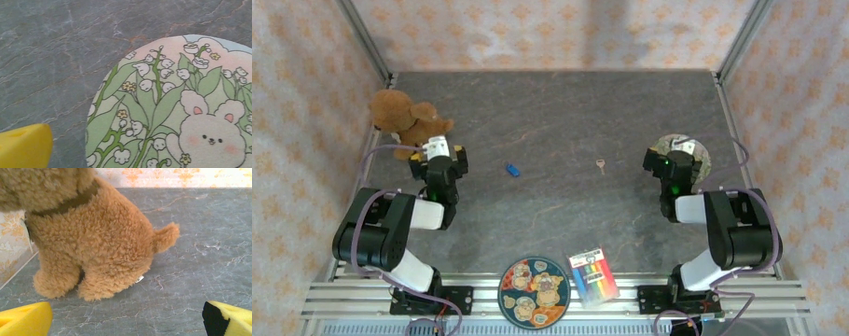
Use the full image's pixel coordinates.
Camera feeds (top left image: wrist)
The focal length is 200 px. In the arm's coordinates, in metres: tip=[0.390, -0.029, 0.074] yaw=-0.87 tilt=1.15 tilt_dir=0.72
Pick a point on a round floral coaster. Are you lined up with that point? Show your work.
Round floral coaster: pixel (192, 111)
Spot straight below the gripper: (156, 163)
Offset right in the picture ~ 0.029 m
Offset up in the picture ~ 0.037 m
Picture right, in the arm's axes = (cos(yaw), sin(yaw)) = (cos(-0.87), sin(-0.87)) = (0.645, -0.764)
Picture up, in the arm's axes = (-sin(yaw), cos(yaw)) = (0.764, 0.645)
Move = offset right * picture right + offset up * picture up = 0.029 * (0.645, -0.764) + 0.037 * (0.764, 0.645) = (0.047, 0.002) m
Target = tip + move = (0.390, -0.029) + (0.047, 0.002) = (0.437, -0.027) m
Distance to move = sqrt(0.047**2 + 0.002**2) = 0.047 m
Lined up (within 0.02 m)? 0.047 >= 0.02, so no
